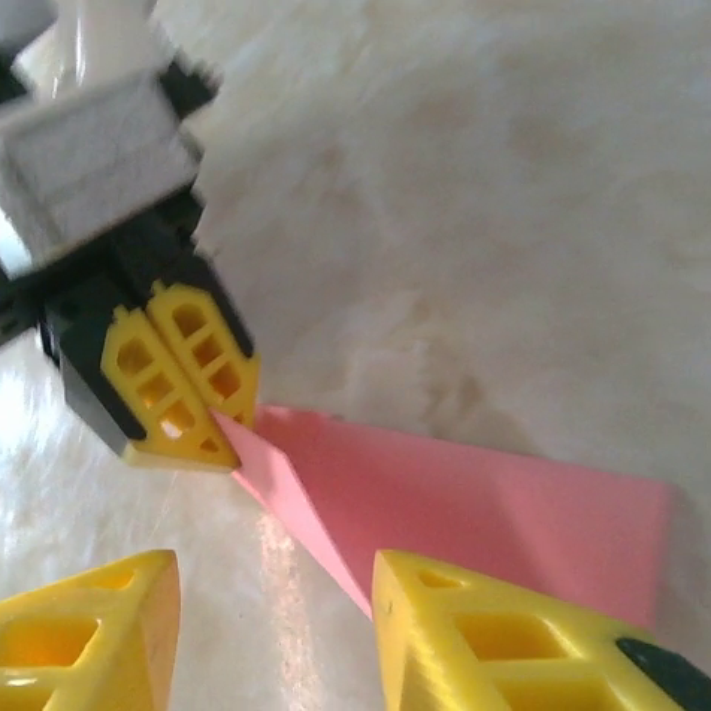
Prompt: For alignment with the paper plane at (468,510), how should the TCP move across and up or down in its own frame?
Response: Right 2.2 inches / down 1.6 inches

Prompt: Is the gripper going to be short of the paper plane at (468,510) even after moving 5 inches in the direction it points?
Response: No

